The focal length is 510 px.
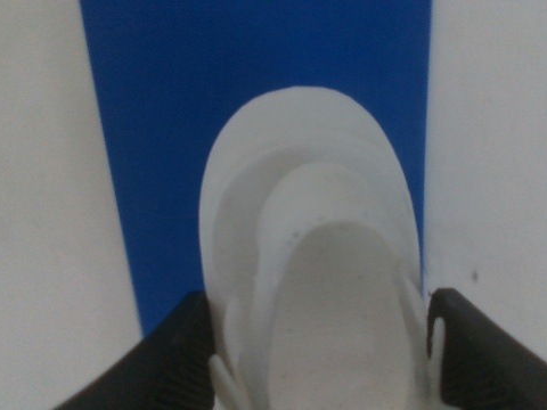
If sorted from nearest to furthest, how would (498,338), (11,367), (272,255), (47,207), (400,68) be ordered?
(498,338) < (272,255) < (400,68) < (47,207) < (11,367)

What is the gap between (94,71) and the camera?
16.8 cm

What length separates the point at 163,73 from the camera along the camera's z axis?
164 millimetres

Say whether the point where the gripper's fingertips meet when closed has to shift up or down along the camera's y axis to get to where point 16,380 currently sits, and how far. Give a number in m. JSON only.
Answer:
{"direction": "down", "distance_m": 0.041}

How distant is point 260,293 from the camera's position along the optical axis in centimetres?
11.3

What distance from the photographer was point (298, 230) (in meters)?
0.11

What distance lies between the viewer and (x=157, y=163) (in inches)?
6.84

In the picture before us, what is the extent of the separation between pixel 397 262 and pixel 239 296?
6.7 cm

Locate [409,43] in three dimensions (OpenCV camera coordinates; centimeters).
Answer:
(4.0, -4.7, 14.9)

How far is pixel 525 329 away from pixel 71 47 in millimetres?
175

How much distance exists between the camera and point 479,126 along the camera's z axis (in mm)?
152

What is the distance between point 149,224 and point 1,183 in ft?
0.17

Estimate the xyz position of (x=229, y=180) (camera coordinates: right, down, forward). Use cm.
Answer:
(-1.1, -0.6, 13.0)

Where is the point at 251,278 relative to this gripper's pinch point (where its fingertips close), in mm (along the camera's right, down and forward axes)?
(-17, -12, 1)

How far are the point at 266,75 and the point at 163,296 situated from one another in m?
0.09

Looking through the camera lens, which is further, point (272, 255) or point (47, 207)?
point (47, 207)

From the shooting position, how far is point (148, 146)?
17.3 centimetres

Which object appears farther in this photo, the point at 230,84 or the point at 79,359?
the point at 79,359

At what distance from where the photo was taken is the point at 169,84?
165 mm

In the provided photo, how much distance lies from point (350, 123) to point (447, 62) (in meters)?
0.03

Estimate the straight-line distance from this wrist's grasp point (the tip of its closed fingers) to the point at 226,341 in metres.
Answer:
0.02

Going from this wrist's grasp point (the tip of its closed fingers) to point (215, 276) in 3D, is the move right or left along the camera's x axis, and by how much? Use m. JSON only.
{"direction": "left", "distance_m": 0.026}

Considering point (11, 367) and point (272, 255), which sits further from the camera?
point (11, 367)

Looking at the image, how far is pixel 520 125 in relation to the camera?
15.0 centimetres

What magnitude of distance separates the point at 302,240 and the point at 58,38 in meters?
0.11

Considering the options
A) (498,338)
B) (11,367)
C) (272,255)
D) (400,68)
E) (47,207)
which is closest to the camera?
(498,338)

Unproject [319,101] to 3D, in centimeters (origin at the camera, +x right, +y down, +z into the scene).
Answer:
(1.4, -3.1, 15.3)
